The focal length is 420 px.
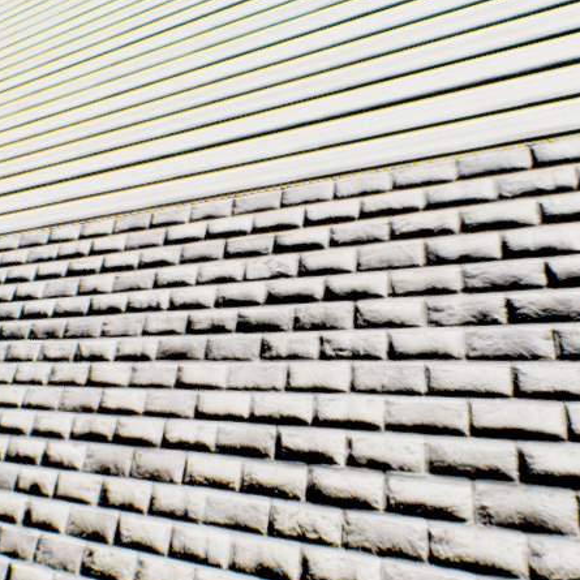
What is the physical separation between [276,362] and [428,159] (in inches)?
40.1

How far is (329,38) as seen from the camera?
2235mm

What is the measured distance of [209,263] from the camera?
6.39 ft

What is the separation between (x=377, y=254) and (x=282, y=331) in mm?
478

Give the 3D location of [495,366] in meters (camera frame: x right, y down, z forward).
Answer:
(0.65, 0.24, 1.27)

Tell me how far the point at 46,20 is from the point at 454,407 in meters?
4.77

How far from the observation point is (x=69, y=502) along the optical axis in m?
1.74

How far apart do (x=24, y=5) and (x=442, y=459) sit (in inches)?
219

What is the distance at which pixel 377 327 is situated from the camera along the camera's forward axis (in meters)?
1.49

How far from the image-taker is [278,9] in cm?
253

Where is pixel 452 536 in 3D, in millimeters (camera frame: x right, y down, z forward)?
(464, 699, 1150)

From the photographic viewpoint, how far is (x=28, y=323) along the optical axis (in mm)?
2321

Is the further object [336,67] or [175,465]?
[336,67]

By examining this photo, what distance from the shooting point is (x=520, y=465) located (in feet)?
3.76

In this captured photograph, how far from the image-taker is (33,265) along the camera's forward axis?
2519 millimetres

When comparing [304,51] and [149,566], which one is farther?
[304,51]

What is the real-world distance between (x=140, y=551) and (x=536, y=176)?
1.97 metres

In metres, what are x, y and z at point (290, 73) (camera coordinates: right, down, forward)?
(0.01, -1.15, 2.25)

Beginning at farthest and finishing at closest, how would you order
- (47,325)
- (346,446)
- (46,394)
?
(47,325) → (46,394) → (346,446)

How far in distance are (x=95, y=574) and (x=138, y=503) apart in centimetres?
28

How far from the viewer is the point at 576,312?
1.24m

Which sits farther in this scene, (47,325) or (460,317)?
(47,325)

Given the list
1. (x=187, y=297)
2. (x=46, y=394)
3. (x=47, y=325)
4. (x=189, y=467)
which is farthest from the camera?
(x=47, y=325)
